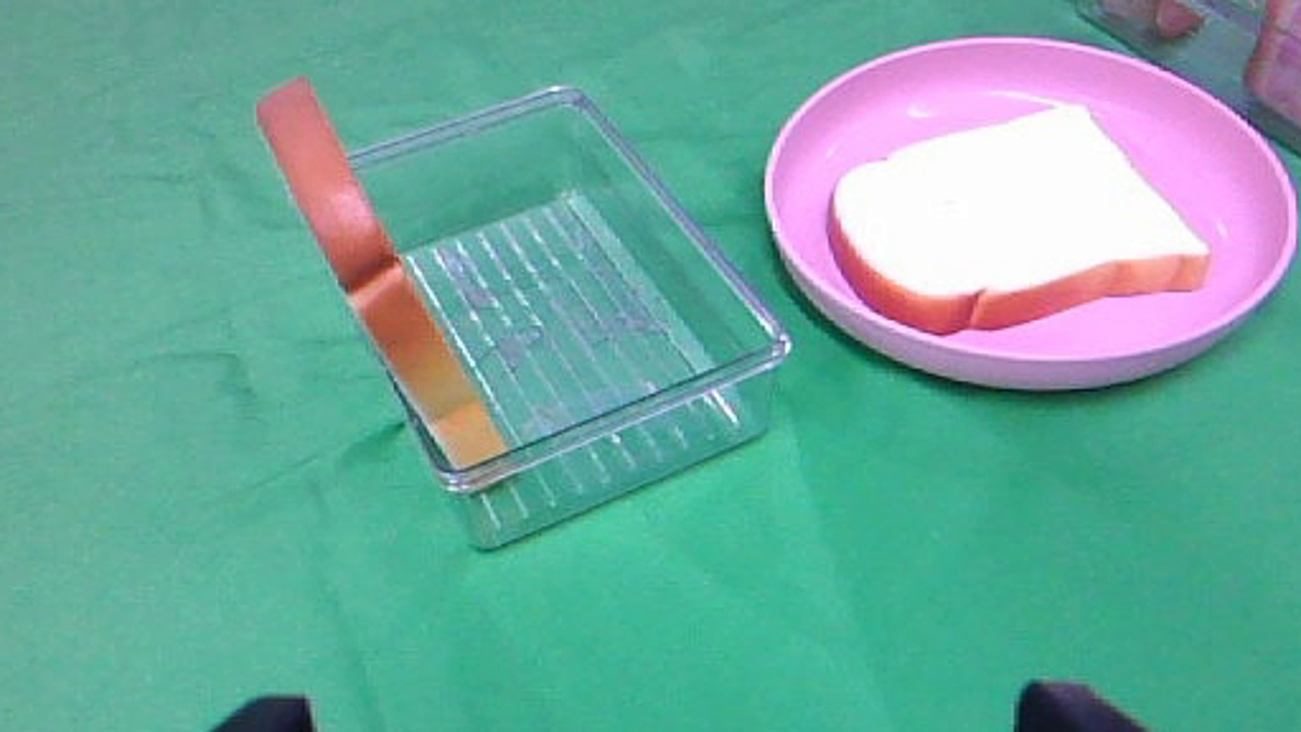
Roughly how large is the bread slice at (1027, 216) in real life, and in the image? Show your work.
True span ≈ 13.2 cm
Opposite edges: (836, 255), (1155, 191)
Span in the image = sqrt((1155 - 836)^2 + (255 - 191)^2) = 325 px
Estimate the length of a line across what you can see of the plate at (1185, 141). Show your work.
True span ≈ 20.7 cm
Opposite edges: (768, 213), (1297, 213)
Span in the image = 1297 - 768 = 529 px
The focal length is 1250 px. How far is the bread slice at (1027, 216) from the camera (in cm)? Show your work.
Distance = focal length * true span / span in the image = 1250 * 13.2 / 325 = 50.8 cm
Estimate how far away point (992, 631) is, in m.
0.413
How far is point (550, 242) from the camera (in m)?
0.555
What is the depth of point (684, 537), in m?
0.444
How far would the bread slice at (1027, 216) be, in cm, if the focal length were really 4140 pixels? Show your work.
Distance = focal length * true span / span in the image = 4140 * 13.2 / 325 = 168.1 cm
